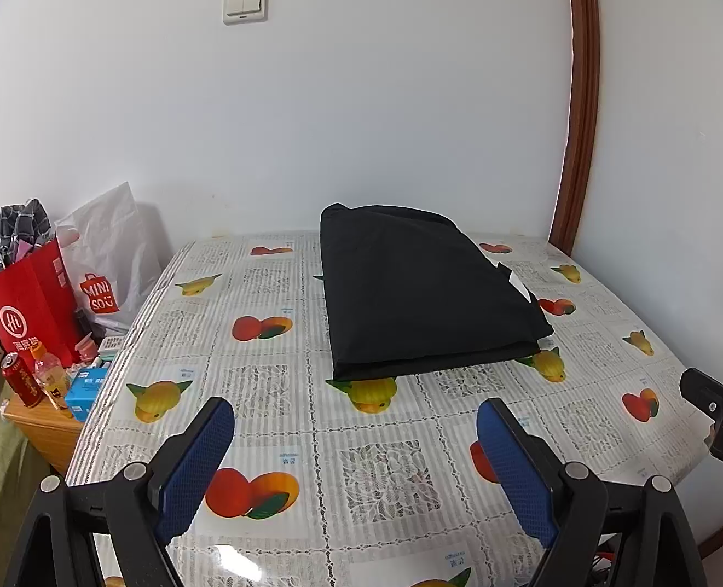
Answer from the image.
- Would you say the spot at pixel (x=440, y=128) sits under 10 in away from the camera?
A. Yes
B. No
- B.
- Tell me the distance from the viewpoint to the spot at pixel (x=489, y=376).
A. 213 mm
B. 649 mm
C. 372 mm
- C.
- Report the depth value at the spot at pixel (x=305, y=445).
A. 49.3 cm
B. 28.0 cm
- B.
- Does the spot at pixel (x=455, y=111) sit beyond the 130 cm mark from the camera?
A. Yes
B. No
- B.
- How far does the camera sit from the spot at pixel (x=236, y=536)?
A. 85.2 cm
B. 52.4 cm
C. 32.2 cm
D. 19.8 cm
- D.
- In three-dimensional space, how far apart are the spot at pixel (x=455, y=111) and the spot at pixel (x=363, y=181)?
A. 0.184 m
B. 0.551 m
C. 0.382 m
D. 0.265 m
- D.
